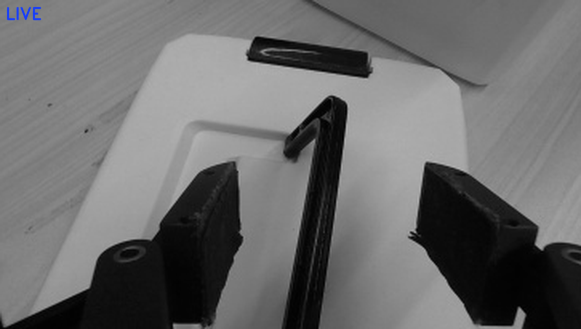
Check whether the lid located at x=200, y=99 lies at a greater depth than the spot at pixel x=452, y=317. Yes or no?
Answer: Yes.
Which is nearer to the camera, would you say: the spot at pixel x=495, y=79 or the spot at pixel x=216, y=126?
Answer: The spot at pixel x=216, y=126, I think.
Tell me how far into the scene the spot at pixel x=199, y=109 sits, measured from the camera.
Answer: Estimated at 18.2 centimeters.
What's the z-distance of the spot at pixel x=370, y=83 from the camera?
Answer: About 18.7 centimeters.
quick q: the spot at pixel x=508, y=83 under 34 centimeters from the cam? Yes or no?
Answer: Yes.
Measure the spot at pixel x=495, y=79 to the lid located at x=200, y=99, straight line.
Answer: approx 17.4 centimeters
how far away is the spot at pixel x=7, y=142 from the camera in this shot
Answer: 20.7 centimeters, roughly.
